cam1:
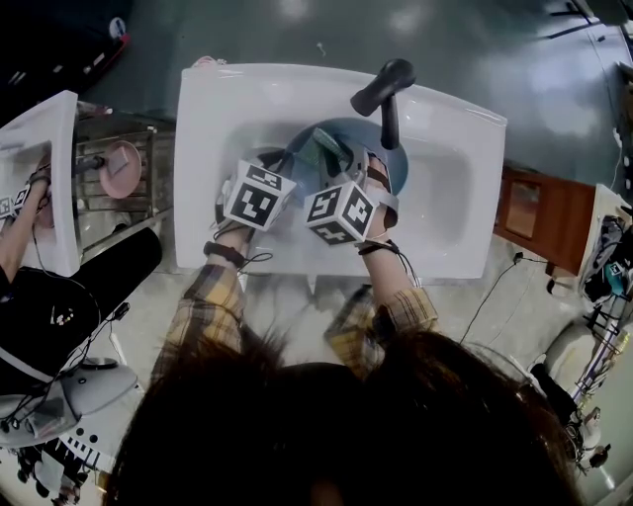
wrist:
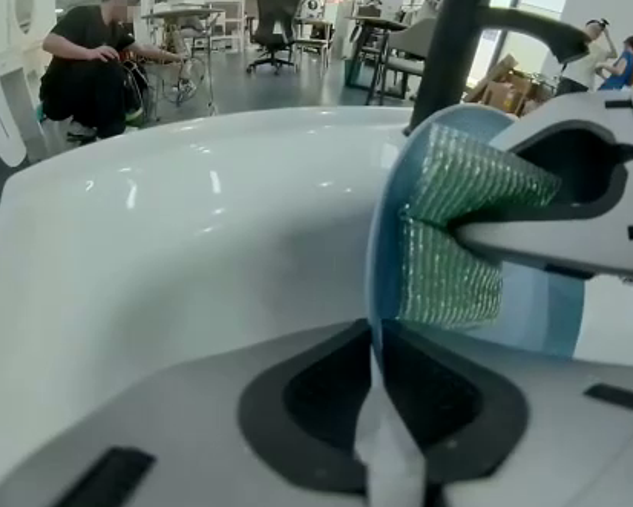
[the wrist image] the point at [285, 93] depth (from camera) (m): 1.76
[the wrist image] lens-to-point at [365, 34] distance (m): 1.57
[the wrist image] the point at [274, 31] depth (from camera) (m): 1.89
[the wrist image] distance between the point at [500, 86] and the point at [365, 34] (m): 1.93
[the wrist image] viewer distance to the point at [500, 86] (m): 1.81
